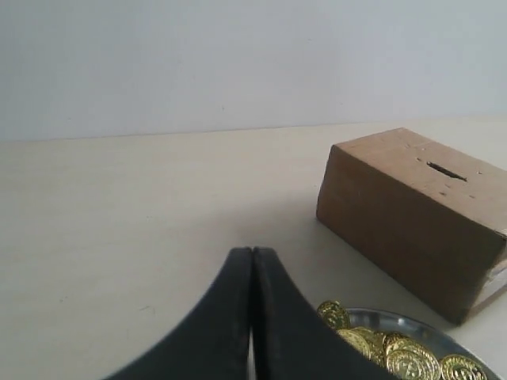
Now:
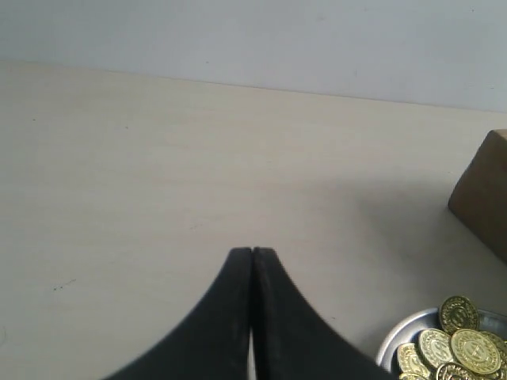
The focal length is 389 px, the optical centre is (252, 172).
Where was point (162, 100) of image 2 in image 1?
[20, 164]
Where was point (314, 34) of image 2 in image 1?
[174, 77]
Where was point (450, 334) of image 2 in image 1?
hidden
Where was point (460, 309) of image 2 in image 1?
[331, 312]
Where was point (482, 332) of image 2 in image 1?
[352, 330]
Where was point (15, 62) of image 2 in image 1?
out of view
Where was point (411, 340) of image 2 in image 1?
hidden
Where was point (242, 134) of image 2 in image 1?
[115, 186]
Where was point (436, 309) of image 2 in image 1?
hidden
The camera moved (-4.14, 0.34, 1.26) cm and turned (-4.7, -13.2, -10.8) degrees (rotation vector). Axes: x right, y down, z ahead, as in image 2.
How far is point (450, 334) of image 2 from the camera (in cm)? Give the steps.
Same point in image 1: hidden, so can't triangulate
Depth by eye ≈ 29.8 cm
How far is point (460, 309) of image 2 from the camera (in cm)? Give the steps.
Same point in image 1: (331, 312)
Lens distortion: small
Corrected for the turn = (331, 312) rotated by (4.7, 13.2, 10.8) degrees = (400, 306)
Disparity in x = 400 - 460 = -60 px
Pixels from centre = 400 - 252 = 148 px
Depth = (focal length × move right - pixels from centre × move ahead) / disparity = (389 × (-4.14) - 148 × 1.26) / (-60) = (-1610.46 - 186.48) / (-60) = -1796.94 / (-60) = 29.9 cm
